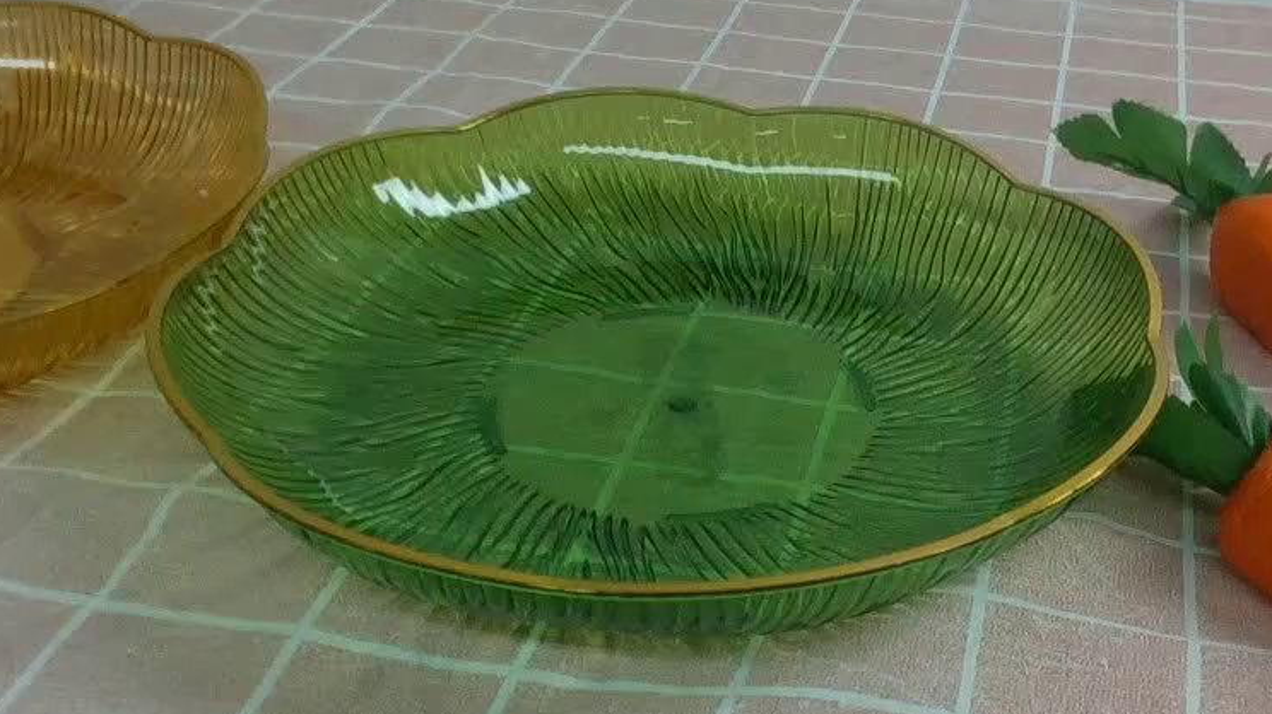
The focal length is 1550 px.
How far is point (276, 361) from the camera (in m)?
0.395
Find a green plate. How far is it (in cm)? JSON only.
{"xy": [650, 359], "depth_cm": 43.7}
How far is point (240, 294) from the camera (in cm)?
39.6
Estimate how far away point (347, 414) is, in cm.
40.0
